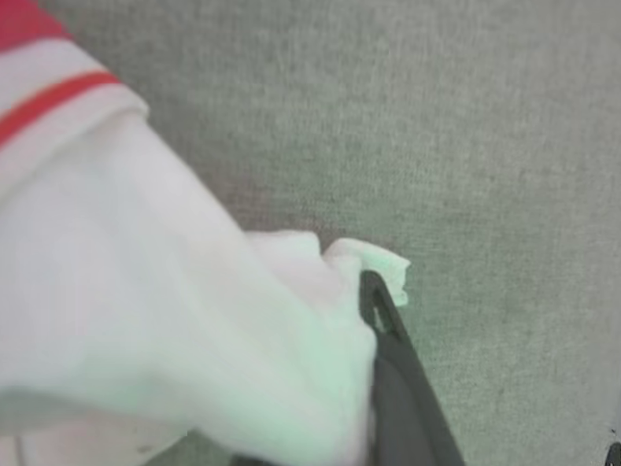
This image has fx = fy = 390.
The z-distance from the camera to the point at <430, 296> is 5.3 inches.
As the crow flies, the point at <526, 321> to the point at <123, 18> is 6.4 inches.
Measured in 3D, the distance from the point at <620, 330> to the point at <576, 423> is 1.8 inches.
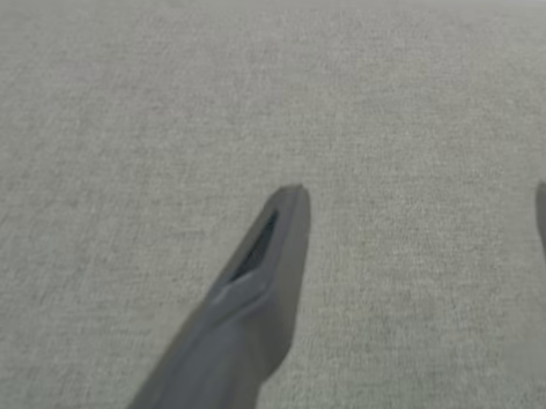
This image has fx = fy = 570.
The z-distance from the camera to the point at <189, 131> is 10.9 inches.
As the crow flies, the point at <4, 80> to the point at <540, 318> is 10.9 inches.
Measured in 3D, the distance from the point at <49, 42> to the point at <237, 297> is 11.9 inches.
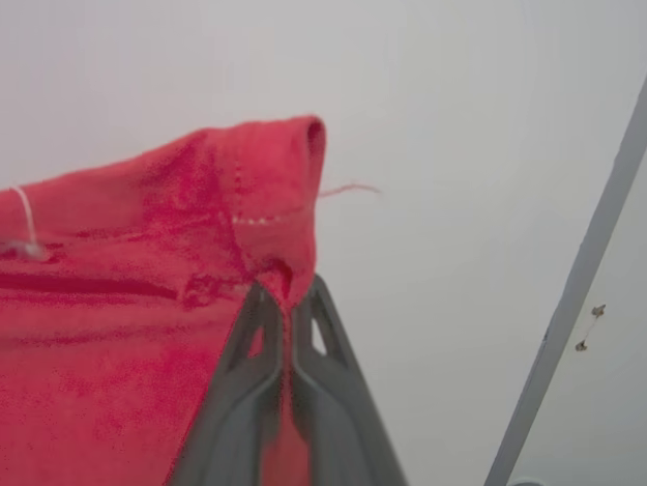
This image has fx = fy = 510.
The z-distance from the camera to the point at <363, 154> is 13.4 inches.
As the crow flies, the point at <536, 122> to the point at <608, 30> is 3.0 inches.
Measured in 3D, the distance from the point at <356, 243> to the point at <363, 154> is 2.4 inches.
